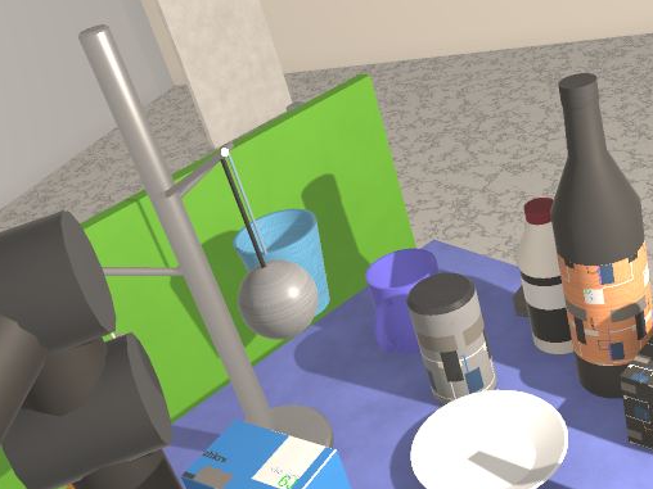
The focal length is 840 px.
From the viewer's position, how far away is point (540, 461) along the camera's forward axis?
71.8 centimetres

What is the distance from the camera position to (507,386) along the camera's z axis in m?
0.825

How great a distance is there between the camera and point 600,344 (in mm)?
740

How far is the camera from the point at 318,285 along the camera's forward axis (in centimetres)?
87.3

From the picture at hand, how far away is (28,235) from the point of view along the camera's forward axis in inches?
21.94

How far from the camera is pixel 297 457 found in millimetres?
563

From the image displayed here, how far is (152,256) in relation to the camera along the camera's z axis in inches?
36.97

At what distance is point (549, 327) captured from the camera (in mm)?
831

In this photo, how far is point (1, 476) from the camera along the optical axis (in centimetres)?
89.3

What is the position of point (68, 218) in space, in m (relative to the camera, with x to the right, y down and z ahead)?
(-0.174, -0.017, 0.587)

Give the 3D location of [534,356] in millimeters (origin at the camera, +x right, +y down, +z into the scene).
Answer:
(214, 115, 853)
